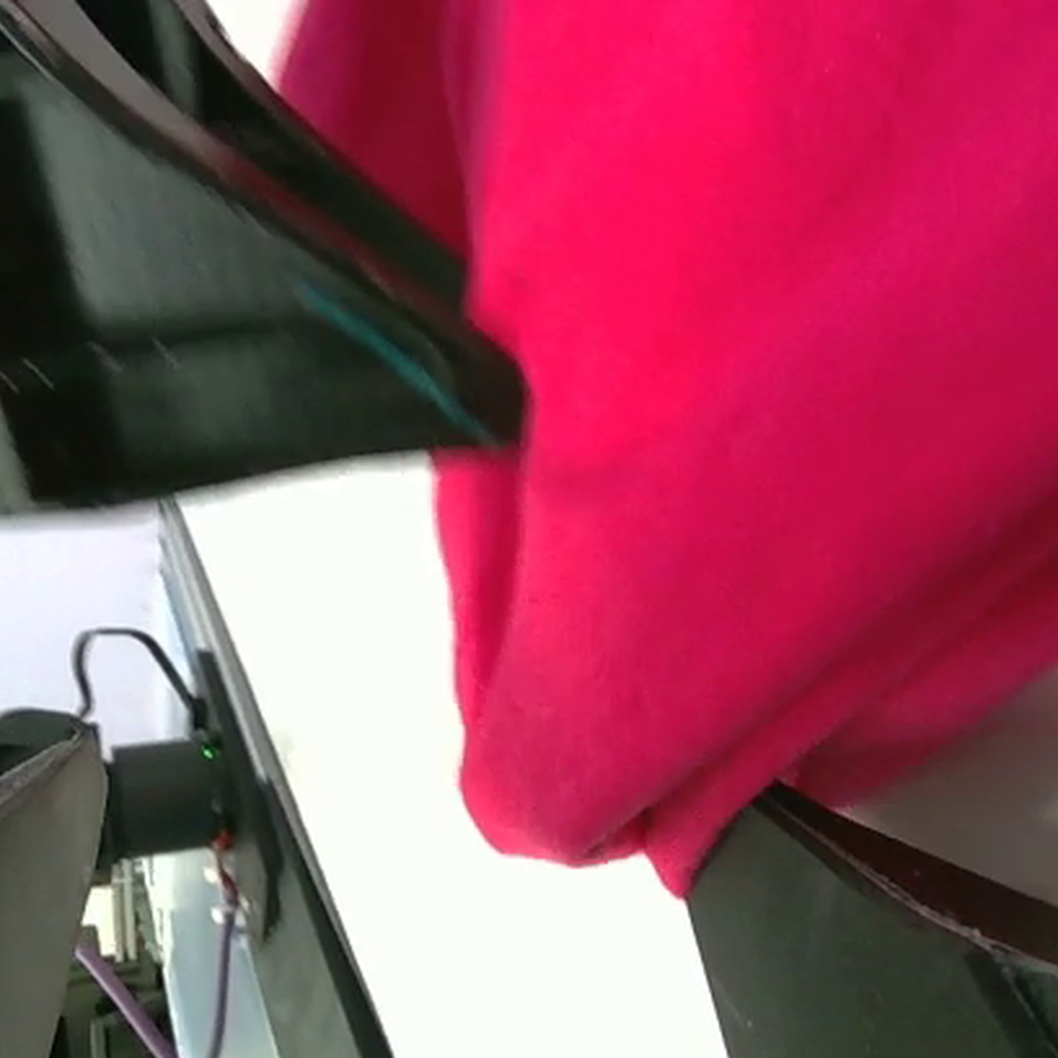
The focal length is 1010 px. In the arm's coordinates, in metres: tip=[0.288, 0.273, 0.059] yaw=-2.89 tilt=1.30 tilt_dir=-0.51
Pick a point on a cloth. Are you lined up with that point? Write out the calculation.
Cloth: at (852, 285)
Where the gripper would land if lowered straight down: (693, 728)
Gap right in the picture ≈ 0.054 m
Gap up in the picture ≈ 0.061 m
Picture right, in the arm's axes = (cos(yaw), sin(yaw)) = (cos(-2.89), sin(-2.89)) = (-0.969, -0.249)
Picture up, in the arm's axes = (-sin(yaw), cos(yaw)) = (0.249, -0.969)
Move = gap right · picture right + gap up · picture up = 0.054 · (-0.969, -0.249) + 0.061 · (0.249, -0.969) = (-0.037, -0.073) m
New position = tip + move = (0.288, 0.273) + (-0.037, -0.073) = (0.251, 0.200) m
Distance to move = √((-0.037)² + (-0.073)²) = 0.082 m
Lined up (within 0.02 m)? 0.082 ≥ 0.02, so no
